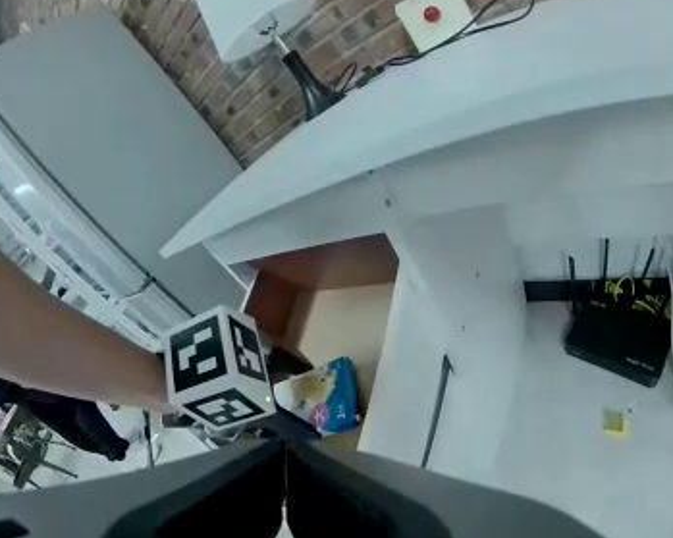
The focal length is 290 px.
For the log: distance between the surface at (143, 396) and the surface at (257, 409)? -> 10.3 centimeters
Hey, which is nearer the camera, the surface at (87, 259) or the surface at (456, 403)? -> The surface at (456, 403)
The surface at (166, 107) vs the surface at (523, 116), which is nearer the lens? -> The surface at (523, 116)
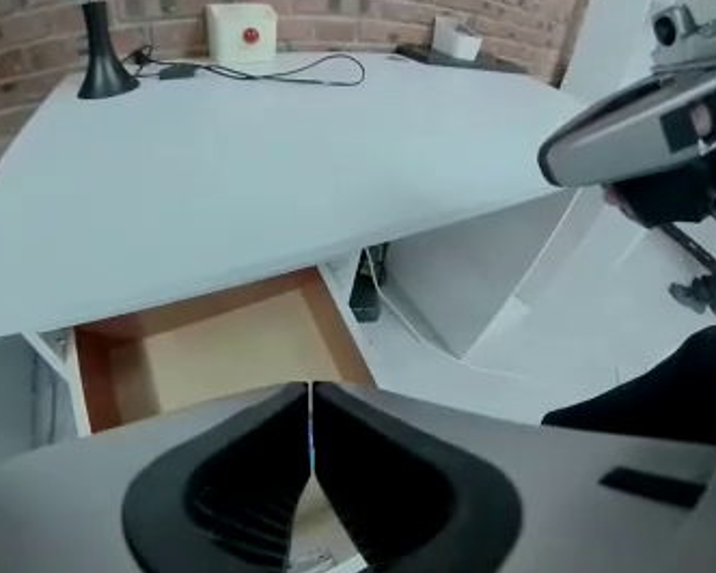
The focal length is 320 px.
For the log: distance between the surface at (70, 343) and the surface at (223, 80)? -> 42.2 centimeters
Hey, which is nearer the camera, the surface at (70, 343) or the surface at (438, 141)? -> The surface at (70, 343)
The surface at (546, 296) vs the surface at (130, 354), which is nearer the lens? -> The surface at (130, 354)
